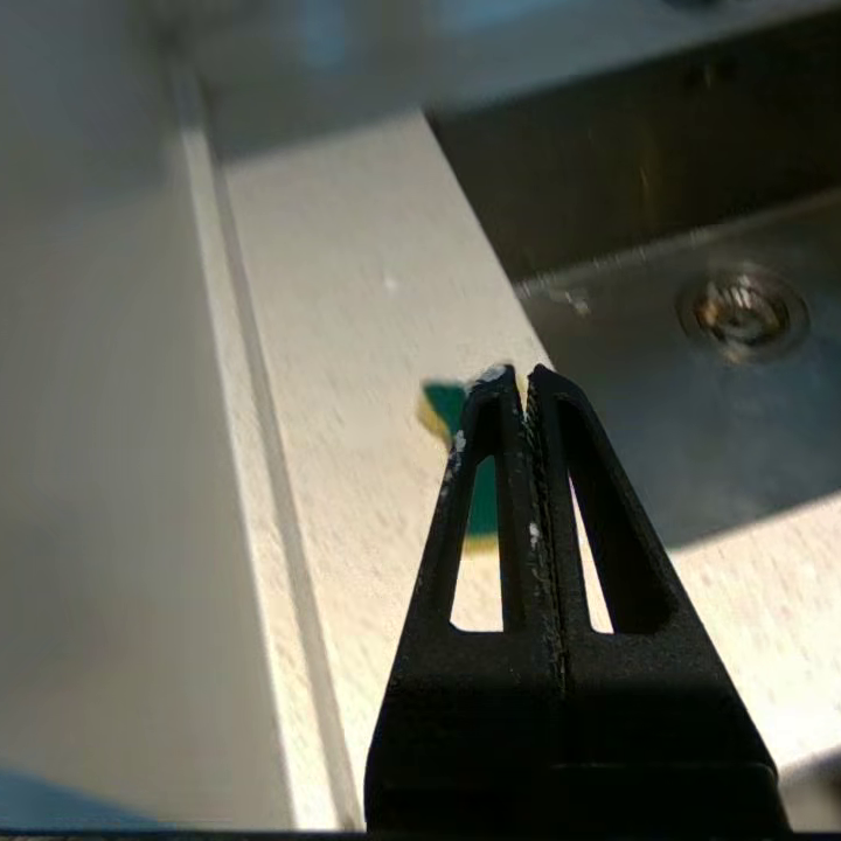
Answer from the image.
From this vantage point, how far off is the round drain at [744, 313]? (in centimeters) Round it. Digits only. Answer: 69
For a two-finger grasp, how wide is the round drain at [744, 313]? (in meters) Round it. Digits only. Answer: 0.10
